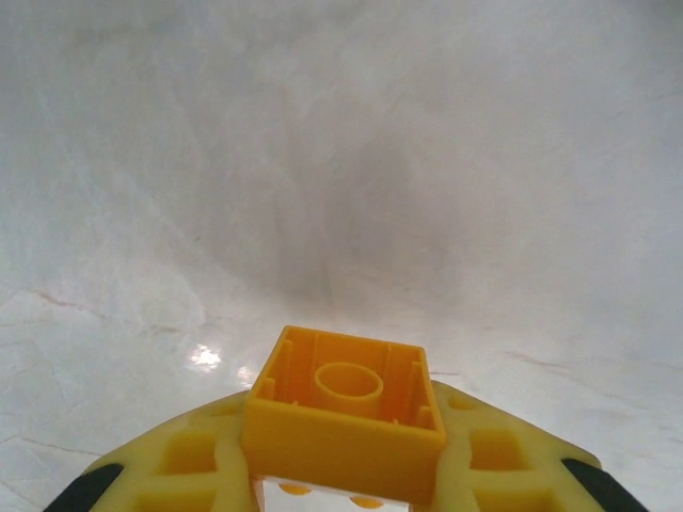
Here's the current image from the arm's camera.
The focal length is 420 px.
viewer distance to the spot at <525, 349> (centimeters) = 12.9
direct distance the spot at <205, 182>–the spot at <220, 339> (centimeters) = 5.0
distance from the spot at <525, 349> to the spot at <520, 110> (centimeters) = 7.1
the spot at <520, 110> range from camera (centimeters) = 11.7
